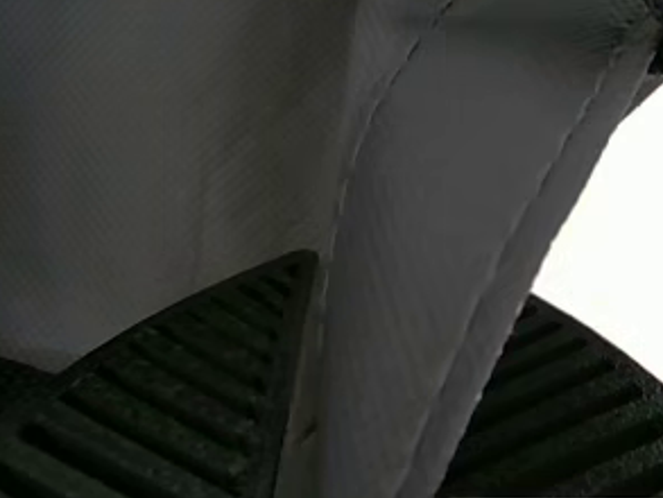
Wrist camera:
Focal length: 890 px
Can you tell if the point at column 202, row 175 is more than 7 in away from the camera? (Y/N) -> Y
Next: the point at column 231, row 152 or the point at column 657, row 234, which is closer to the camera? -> the point at column 231, row 152
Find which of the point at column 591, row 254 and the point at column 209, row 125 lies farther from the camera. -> the point at column 591, row 254
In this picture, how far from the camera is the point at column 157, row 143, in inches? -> approx. 10.5 in
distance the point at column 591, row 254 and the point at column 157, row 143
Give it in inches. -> approx. 9.5 in
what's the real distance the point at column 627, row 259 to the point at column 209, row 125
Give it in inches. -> approx. 10.0 in
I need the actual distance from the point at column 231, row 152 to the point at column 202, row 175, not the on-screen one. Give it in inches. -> approx. 0.4 in
